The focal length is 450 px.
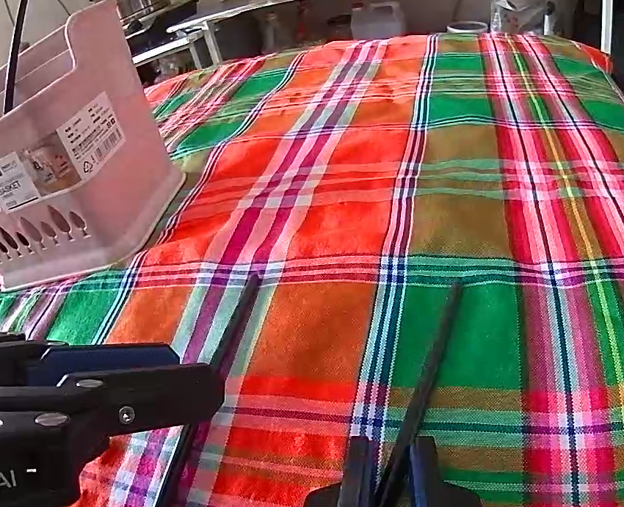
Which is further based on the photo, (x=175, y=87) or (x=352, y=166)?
(x=175, y=87)

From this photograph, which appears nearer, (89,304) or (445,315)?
(445,315)

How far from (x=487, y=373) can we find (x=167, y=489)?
11.3cm

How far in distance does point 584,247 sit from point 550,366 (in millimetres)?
61

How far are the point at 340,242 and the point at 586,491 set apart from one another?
138mm

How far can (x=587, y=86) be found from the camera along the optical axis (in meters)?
0.290

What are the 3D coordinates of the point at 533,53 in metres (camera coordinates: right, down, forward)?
(0.196, -0.200, 0.362)

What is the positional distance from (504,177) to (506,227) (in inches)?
1.65

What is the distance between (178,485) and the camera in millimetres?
131

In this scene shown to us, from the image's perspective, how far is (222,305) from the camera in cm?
18.9

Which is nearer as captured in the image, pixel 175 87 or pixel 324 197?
pixel 324 197

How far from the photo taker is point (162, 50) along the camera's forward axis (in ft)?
3.640

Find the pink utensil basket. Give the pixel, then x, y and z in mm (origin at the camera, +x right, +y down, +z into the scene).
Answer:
(84, 191), at (-124, -38, 222)

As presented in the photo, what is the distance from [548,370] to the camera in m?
0.124

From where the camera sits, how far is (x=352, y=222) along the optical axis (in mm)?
207

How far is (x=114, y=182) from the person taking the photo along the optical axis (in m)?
0.239

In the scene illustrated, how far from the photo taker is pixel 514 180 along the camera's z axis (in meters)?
0.205

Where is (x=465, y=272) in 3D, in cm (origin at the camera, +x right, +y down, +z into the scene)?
(5.8, 0.6, 16.4)
